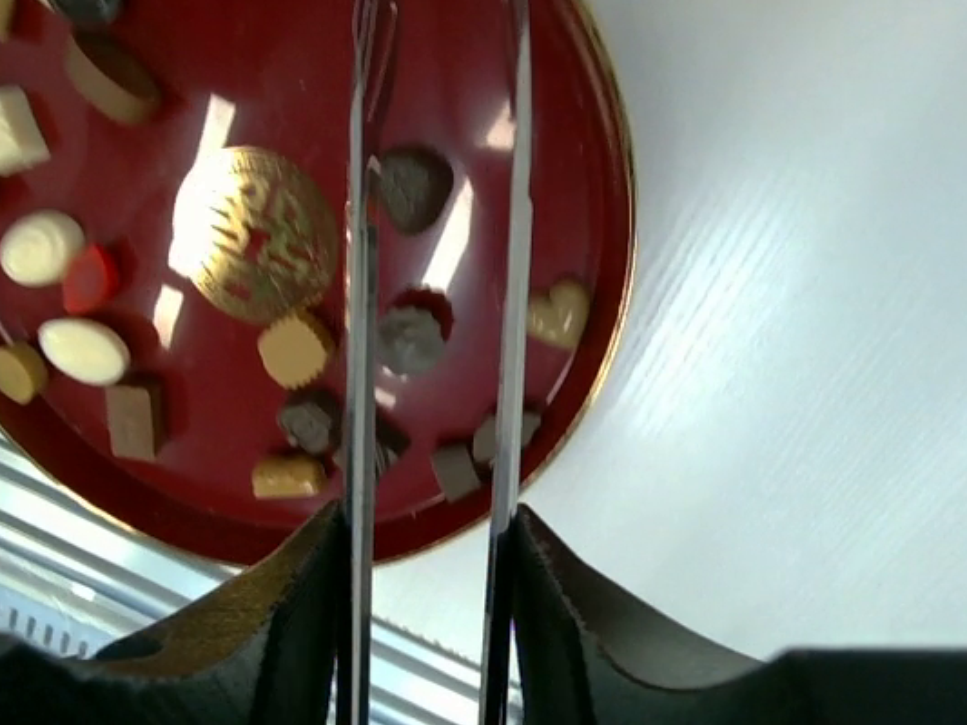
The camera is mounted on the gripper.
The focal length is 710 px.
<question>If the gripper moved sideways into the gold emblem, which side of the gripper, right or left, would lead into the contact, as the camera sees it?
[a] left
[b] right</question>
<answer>a</answer>
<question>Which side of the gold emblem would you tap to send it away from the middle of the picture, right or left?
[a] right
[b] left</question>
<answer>a</answer>
